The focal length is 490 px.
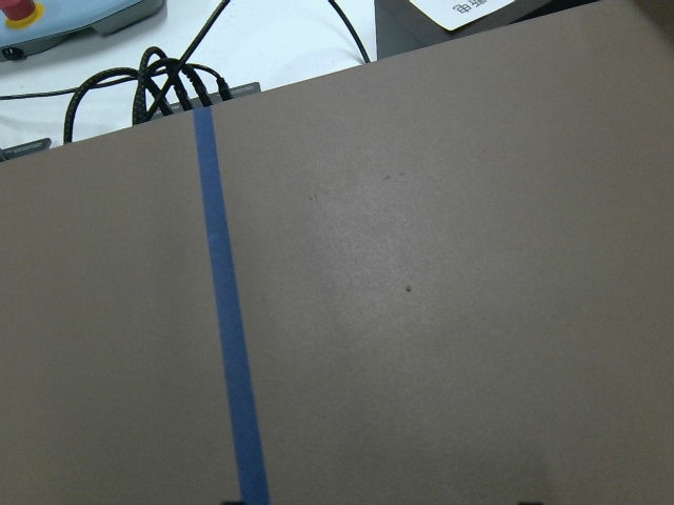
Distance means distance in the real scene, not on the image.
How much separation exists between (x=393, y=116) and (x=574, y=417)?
0.163 m

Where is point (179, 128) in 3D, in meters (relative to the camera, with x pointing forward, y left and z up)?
(0.267, 0.087, 0.067)

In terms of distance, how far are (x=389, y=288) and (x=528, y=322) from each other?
0.187 feet

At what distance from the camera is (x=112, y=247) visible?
0.767 ft

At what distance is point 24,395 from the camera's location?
0.203m

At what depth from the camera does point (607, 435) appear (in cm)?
17.1

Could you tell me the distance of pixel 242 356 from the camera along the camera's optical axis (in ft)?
0.658

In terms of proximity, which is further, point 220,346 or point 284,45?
point 284,45

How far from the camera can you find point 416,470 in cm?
17.3

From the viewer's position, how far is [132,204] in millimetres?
245

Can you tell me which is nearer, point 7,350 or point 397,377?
point 397,377

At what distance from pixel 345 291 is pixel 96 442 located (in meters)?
0.115

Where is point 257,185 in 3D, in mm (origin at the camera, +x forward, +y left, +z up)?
(243, 40, 33)

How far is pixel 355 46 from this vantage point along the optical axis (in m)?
0.437

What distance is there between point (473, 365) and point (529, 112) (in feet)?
0.444

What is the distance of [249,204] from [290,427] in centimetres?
10.7

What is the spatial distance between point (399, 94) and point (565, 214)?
0.348ft

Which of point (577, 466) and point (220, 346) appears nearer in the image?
point (577, 466)

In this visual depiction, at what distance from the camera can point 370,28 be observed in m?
0.442

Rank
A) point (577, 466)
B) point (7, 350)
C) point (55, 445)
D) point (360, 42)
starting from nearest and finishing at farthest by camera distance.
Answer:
1. point (577, 466)
2. point (55, 445)
3. point (7, 350)
4. point (360, 42)

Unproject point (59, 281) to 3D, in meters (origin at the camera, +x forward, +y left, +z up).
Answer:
(0.228, 0.130, -0.014)

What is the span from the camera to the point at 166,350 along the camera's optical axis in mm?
205

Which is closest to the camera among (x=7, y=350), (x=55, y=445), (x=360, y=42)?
(x=55, y=445)
